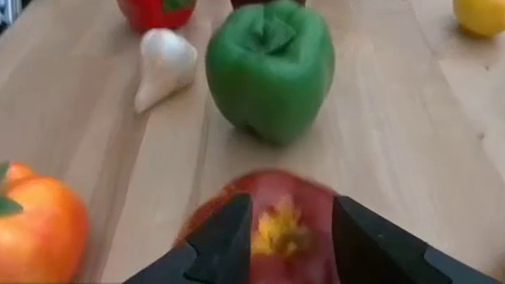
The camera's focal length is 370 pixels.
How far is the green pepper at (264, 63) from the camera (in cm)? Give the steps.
True size ≈ 7.5 cm
Endpoints: (211, 40), (327, 92)
Size in the image = sqrt((327 - 211)^2 + (92 - 40)^2) = 127 px
Depth = focal length * true size / size in the image = 370 * 7.5 / 127 = 21.9 cm
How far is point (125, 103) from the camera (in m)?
0.296
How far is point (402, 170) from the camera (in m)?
0.237
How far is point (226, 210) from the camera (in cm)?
9.1
